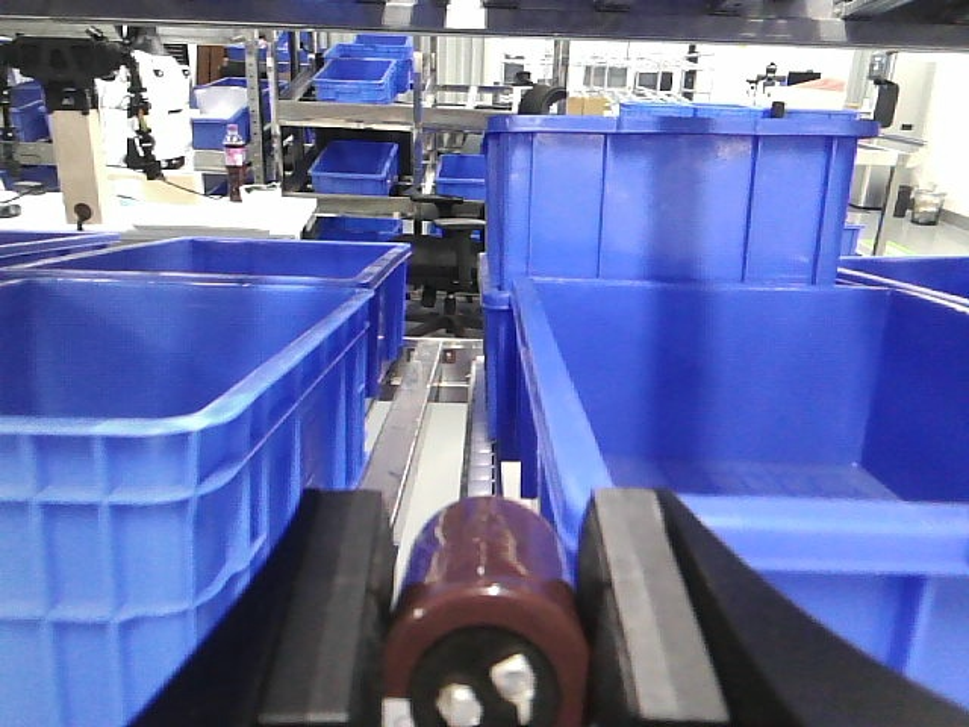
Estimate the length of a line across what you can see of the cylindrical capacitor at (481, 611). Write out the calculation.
True size: about 2.3 cm
Endpoints: (395, 611), (574, 611)
Size in pixels = 574 - 395 = 179 px
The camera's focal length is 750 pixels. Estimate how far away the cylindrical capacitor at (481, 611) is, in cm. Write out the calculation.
Depth = focal length * true size / size in pixels = 750 * 2.3 / 179 = 9.6 cm
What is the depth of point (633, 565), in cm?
9.5
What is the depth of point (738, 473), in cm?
66.8
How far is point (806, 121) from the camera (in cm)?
67.0
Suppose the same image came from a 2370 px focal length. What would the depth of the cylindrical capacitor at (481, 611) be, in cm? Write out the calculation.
Depth = focal length * true size / size in pixels = 2370 * 2.3 / 179 = 30.5 cm
